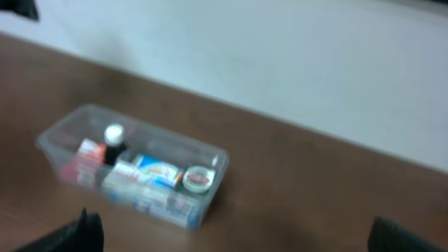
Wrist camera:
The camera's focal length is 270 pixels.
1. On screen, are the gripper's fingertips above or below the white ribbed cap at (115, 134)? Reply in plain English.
In the image, the gripper's fingertips are below the white ribbed cap at (115, 134).
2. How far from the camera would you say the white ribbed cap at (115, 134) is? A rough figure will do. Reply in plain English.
The estimated depth of the white ribbed cap at (115, 134) from the camera is 485 millimeters.
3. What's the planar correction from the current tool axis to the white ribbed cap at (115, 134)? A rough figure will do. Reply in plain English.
To line the gripper up with the white ribbed cap at (115, 134) in its own frame, it should move 219 millimeters to the left and 124 millimeters down.
